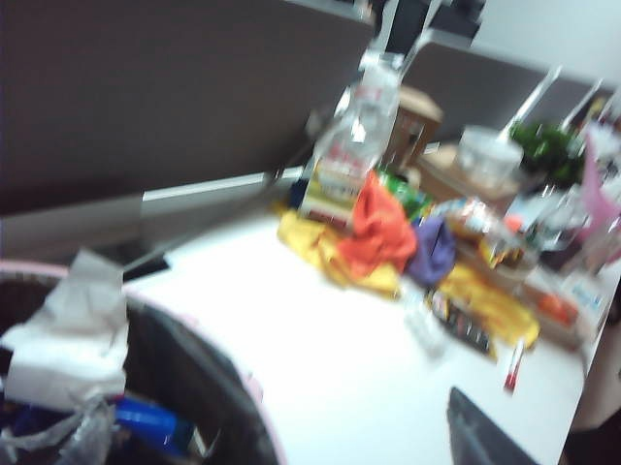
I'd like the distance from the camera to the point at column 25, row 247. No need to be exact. Somewhere near 0.54 m.
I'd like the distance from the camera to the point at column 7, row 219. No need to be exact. Somewhere near 0.50 m.
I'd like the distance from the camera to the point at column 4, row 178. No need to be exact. Somewhere near 0.50 m.
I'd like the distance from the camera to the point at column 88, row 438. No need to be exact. Somewhere near 0.08 m.
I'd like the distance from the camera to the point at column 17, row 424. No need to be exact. Somewhere near 0.18 m.
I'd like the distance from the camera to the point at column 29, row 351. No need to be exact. Somewhere near 0.19 m.
